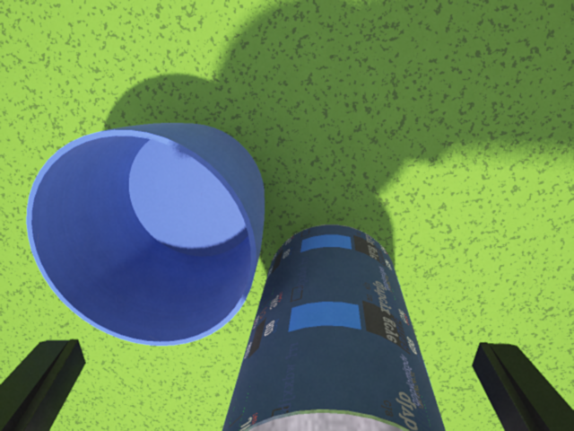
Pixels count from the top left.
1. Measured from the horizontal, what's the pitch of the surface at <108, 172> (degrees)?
82
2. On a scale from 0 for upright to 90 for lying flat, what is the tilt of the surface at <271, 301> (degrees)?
0
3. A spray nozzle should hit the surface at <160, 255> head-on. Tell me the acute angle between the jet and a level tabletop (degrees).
9
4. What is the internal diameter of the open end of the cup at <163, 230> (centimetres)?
8
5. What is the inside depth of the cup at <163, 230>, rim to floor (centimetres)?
6
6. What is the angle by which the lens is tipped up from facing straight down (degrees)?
22
